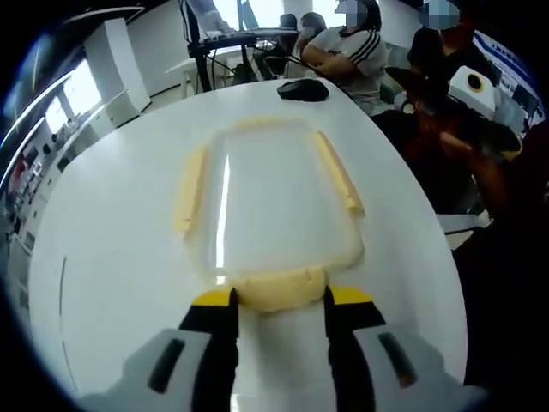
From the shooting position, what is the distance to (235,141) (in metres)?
0.232

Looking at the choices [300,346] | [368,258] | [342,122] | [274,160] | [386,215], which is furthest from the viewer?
[342,122]

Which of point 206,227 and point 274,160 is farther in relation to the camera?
point 274,160

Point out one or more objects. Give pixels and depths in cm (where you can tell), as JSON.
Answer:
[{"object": "black mouse", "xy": [302, 89], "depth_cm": 28.0}, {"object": "white round table", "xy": [111, 232]}, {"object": "clear storage box", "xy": [274, 193]}]

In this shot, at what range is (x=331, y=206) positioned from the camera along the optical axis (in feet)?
0.534

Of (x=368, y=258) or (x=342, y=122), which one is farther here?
(x=342, y=122)

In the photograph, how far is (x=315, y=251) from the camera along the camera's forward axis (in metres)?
0.139

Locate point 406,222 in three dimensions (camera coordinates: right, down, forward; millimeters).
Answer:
(126, 17, 145)

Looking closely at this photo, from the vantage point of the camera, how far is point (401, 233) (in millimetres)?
139

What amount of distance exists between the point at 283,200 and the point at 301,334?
0.384 feet

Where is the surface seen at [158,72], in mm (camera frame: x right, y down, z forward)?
(-2790, -3072, 2619)

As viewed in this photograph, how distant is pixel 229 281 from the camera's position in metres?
0.129

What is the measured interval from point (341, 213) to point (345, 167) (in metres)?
0.061

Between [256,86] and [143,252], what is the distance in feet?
1.347

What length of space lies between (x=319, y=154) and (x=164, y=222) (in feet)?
0.626

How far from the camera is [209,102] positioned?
335 mm

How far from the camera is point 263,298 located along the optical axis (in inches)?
4.30

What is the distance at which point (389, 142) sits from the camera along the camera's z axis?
0.709 ft
